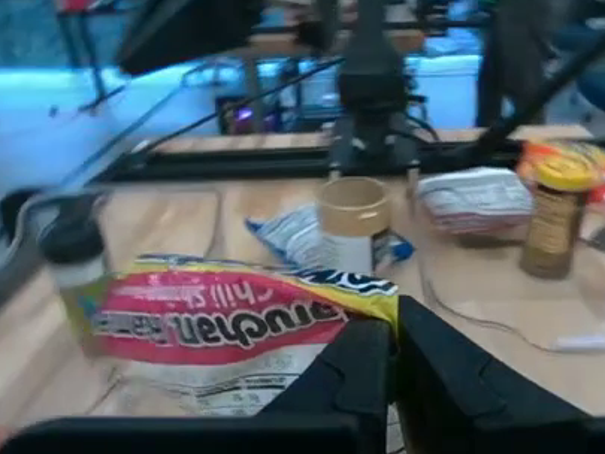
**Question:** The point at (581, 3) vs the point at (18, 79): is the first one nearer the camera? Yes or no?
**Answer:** yes

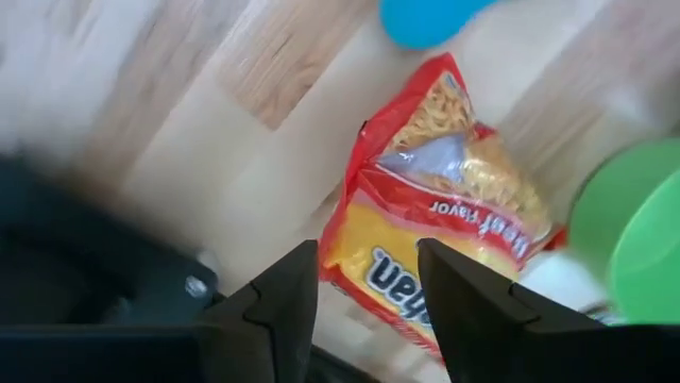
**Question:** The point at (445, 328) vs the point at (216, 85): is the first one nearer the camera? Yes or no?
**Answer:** yes

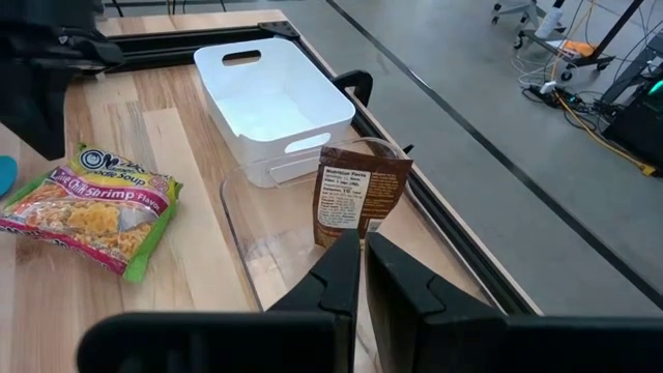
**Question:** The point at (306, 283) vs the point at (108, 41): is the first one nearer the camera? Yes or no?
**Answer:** yes

